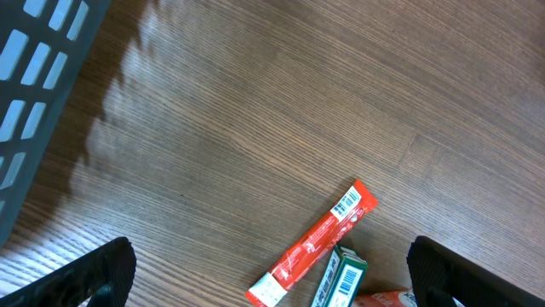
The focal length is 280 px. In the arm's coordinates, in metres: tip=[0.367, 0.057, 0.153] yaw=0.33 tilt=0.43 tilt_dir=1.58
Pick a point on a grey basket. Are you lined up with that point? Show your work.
Grey basket: pixel (48, 26)
Going straight down, the gripper lands at: (246, 181)
Gap right in the picture ≈ -0.117 m
Gap up in the picture ≈ 0.102 m
Picture right, in the arm's axes = (cos(yaw), sin(yaw)) = (cos(0.33), sin(0.33)) = (0.946, 0.324)
Picture up, in the arm's axes = (-sin(yaw), cos(yaw)) = (-0.324, 0.946)
Move = gap right × picture right + gap up × picture up = -0.117 × (0.946, 0.324) + 0.102 × (-0.324, 0.946) = (-0.144, 0.059) m
New position = tip + move = (0.367, 0.057) + (-0.144, 0.059) = (0.223, 0.116) m
Length of the move = √((-0.144)² + 0.059²) = 0.156 m
Lined up (within 0.02 m)? 0.156 ≥ 0.02, so no
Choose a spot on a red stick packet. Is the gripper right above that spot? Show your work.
Red stick packet: pixel (358, 201)
Going straight down, the gripper lands at: (246, 181)
Gap right in the picture ≈ 0.110 m
Gap up in the picture ≈ -0.021 m
Picture right, in the arm's axes = (cos(yaw), sin(yaw)) = (cos(0.33), sin(0.33)) = (0.946, 0.324)
Picture up, in the arm's axes = (-sin(yaw), cos(yaw)) = (-0.324, 0.946)
Move = gap right × picture right + gap up × picture up = 0.110 × (0.946, 0.324) + (-0.021) × (-0.324, 0.946) = (0.111, 0.016) m
New position = tip + move = (0.367, 0.057) + (0.111, 0.016) = (0.478, 0.073) m
Length of the move = √(0.111² + 0.016²) = 0.112 m
Lined up (within 0.02 m)? 0.112 ≥ 0.02, so no
